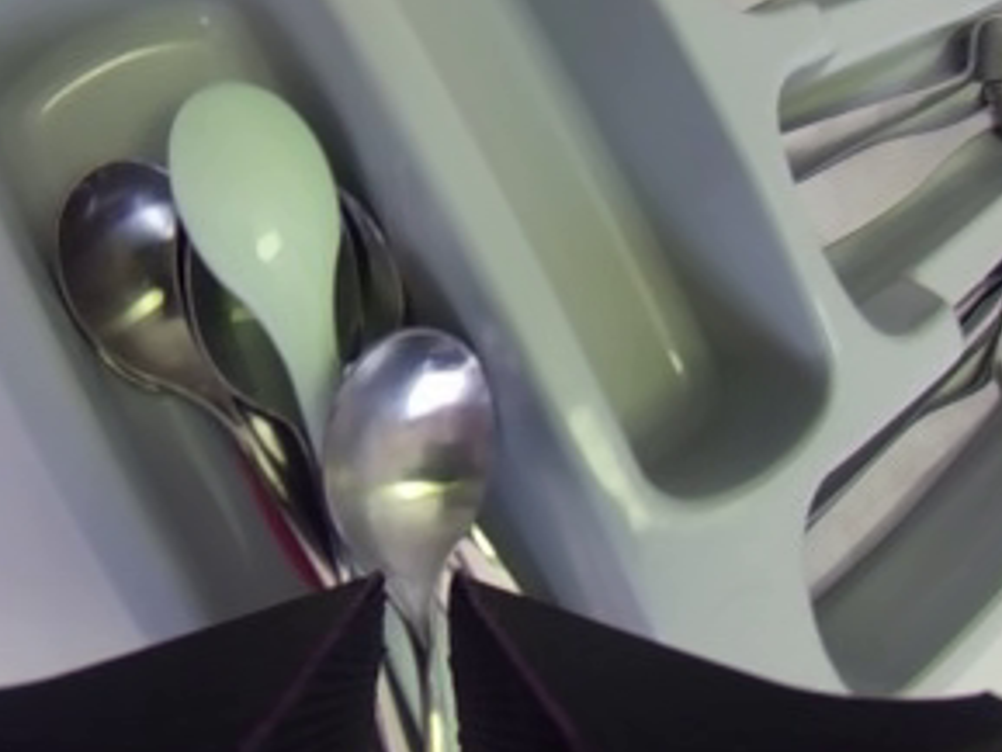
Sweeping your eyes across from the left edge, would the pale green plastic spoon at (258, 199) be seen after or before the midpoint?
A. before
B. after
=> A
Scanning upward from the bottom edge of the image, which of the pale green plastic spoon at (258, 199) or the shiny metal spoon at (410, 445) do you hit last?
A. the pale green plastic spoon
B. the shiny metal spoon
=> A
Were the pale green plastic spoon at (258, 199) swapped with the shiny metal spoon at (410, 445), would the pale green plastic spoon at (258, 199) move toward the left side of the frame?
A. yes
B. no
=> B
